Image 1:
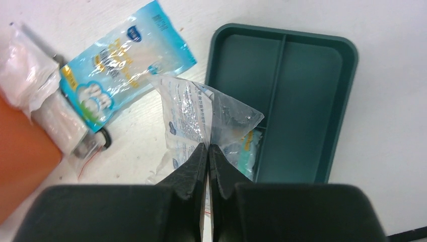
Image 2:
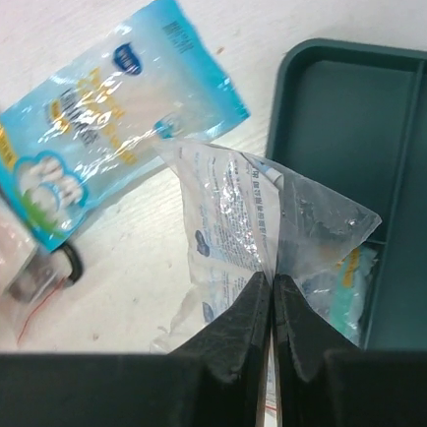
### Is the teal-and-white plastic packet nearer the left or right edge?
left

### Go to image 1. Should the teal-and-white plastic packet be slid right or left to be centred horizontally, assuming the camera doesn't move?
right

